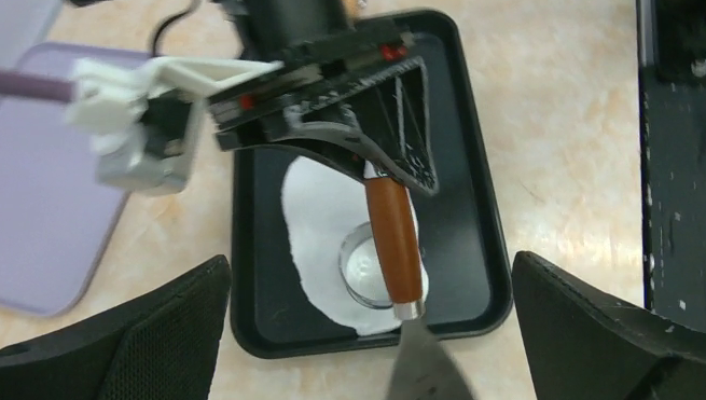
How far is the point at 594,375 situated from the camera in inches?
3.60

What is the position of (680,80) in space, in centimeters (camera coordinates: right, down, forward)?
(32.0, -11.7, 43.8)

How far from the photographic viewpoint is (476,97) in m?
0.47

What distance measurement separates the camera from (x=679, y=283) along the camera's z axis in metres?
0.37

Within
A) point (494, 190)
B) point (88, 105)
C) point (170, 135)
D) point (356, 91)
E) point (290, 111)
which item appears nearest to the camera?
point (88, 105)

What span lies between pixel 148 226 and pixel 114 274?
0.06 meters

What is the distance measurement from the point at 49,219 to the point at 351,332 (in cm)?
34.2

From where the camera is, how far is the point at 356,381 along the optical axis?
388 millimetres

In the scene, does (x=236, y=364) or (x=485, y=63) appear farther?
(x=485, y=63)

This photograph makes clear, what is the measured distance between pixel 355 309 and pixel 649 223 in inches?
10.68

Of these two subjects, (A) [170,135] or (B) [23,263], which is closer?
(A) [170,135]

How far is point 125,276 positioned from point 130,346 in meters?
0.42

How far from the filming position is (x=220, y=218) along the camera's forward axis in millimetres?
468

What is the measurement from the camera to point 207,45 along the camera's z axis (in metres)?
0.56

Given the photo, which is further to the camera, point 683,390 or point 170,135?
point 170,135

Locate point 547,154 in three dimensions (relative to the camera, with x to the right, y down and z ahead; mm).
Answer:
(186, -43, 438)

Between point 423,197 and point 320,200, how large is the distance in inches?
3.84

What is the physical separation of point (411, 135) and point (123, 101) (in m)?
0.15

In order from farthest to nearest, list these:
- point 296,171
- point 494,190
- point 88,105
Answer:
point 296,171
point 494,190
point 88,105

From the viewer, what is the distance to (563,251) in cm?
40.1

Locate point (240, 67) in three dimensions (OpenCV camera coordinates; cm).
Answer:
(-4.6, -5.4, 19.3)

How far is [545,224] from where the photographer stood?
413mm

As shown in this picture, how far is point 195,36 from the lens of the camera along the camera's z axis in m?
0.57
